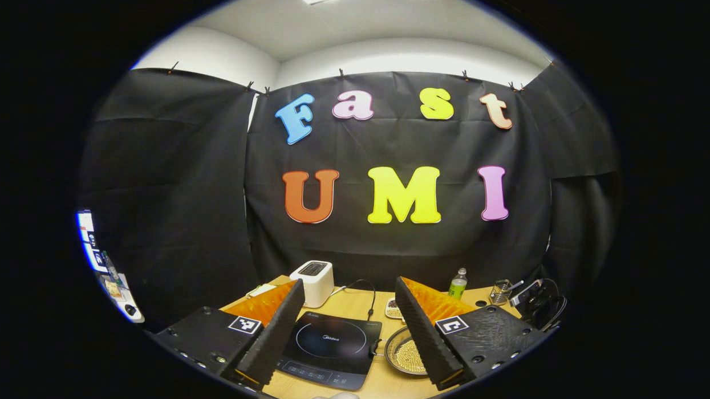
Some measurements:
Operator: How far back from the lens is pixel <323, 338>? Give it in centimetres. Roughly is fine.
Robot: Somewhere near 36 cm.
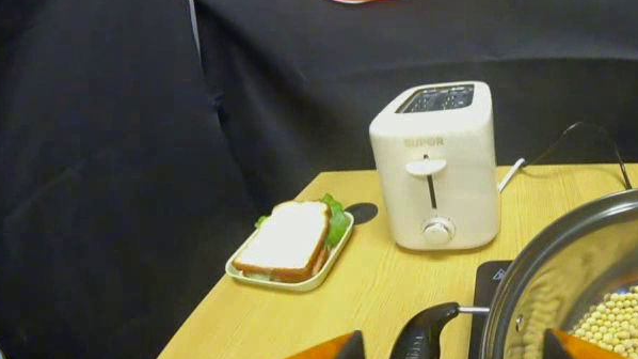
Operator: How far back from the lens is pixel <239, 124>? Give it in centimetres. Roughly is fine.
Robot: Somewhere near 75 cm.
